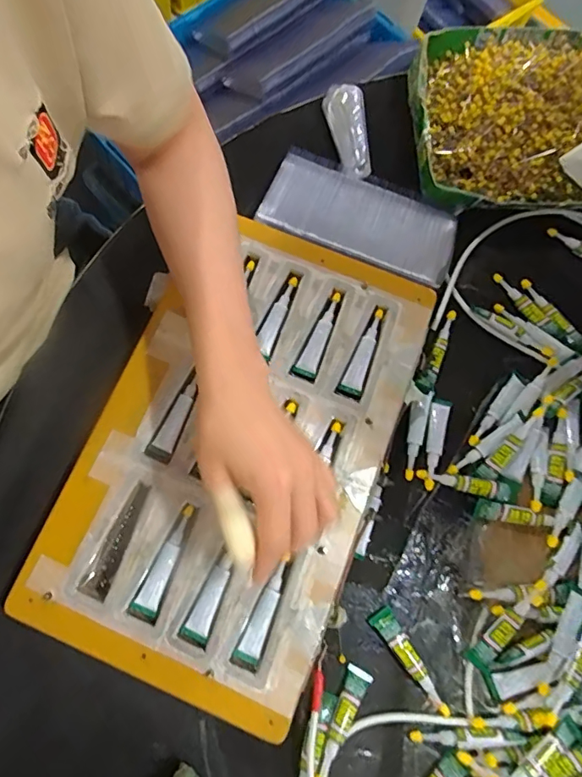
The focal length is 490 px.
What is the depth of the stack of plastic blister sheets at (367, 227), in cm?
48.3
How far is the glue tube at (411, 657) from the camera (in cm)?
38.8
